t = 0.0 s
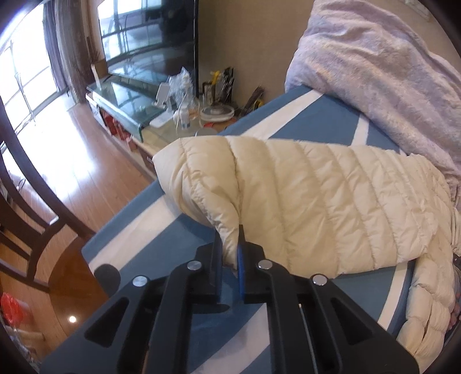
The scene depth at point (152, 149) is 28.5 inches.
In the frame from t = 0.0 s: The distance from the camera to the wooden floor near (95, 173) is 44.8 inches.
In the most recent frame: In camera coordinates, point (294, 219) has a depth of 5.5 inches.
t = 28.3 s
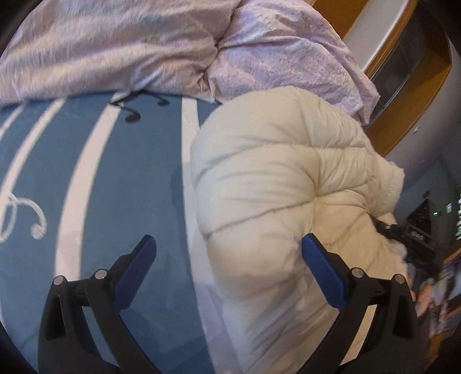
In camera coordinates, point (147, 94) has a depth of 10.5 inches.
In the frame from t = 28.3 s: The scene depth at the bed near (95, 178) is 5.9 inches.
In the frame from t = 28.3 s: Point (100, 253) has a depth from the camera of 4.6 inches.
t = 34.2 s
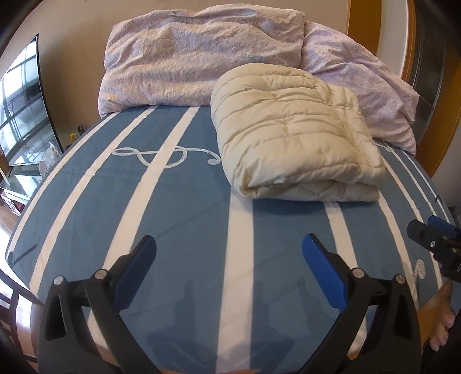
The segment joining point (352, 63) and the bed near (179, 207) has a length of 23.2 inches.
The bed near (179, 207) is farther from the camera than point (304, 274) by 2.1 inches.
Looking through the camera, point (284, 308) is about 5.3 inches away.
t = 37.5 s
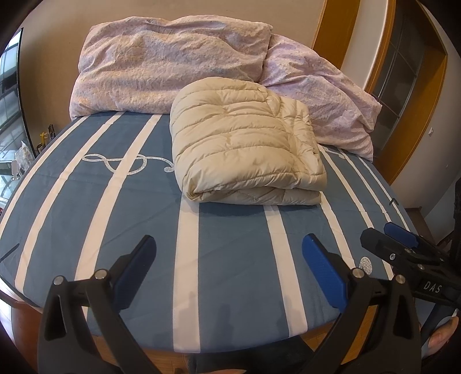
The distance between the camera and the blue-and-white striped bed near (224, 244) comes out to 9.0 inches.
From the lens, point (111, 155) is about 11.9 inches away.
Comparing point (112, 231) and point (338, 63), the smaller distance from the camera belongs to point (112, 231).
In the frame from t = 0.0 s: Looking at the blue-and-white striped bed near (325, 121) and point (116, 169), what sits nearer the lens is the blue-and-white striped bed near (325, 121).
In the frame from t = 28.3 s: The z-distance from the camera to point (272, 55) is 10.6 inches.
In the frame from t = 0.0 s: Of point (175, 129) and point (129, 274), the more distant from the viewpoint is point (175, 129).
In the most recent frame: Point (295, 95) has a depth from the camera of 18.9 inches.
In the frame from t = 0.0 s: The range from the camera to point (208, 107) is 27.7 inches.
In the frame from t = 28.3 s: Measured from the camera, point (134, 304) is 4.2 inches away.
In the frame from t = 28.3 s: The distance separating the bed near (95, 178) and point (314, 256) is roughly 8.3 inches.
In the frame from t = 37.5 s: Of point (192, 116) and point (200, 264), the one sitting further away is point (192, 116).
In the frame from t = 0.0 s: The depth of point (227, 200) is 5.1 inches.
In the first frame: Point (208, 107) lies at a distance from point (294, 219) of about 27.3 inches.
